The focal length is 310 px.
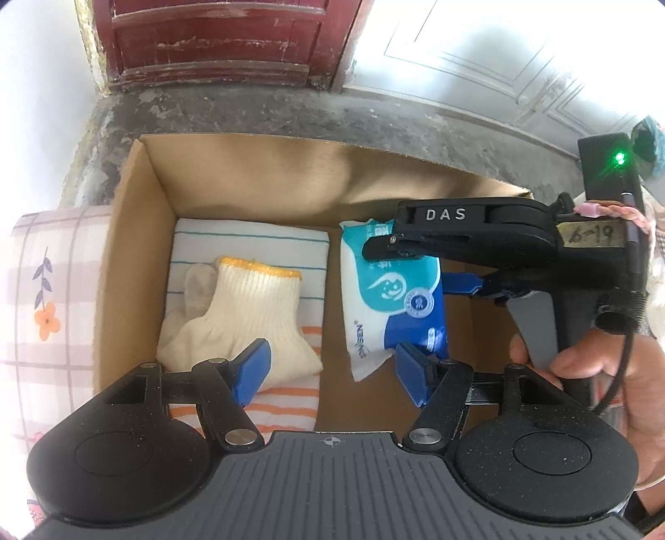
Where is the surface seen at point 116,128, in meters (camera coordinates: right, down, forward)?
(-0.683, -0.461, 0.717)

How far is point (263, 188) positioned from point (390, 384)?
201 mm

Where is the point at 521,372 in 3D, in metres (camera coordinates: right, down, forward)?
(0.060, 0.031, 0.084)

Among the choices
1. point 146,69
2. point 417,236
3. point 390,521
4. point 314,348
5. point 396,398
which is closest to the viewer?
point 390,521

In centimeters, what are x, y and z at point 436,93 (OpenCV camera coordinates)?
(39.0, -70.5, 101.5)

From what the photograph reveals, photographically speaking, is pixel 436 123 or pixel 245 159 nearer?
pixel 245 159

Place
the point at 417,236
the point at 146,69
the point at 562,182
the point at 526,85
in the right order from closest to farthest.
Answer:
the point at 417,236 → the point at 146,69 → the point at 526,85 → the point at 562,182

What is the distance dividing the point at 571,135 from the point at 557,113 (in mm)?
241

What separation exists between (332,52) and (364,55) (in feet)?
0.370

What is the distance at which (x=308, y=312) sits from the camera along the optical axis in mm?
247

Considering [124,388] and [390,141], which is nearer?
[124,388]

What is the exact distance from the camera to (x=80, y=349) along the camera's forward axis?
20.0 cm

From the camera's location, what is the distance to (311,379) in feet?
0.754

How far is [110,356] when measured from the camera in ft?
0.426

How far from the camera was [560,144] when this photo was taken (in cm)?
125.5

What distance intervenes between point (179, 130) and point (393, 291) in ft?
2.865

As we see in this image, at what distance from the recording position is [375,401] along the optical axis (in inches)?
10.41

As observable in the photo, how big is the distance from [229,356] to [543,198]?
1413 mm

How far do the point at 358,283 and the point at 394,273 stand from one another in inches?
1.08

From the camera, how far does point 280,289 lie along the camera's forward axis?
0.235m

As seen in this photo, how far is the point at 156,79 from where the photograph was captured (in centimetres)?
75.7

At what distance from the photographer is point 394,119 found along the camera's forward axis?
100.1cm
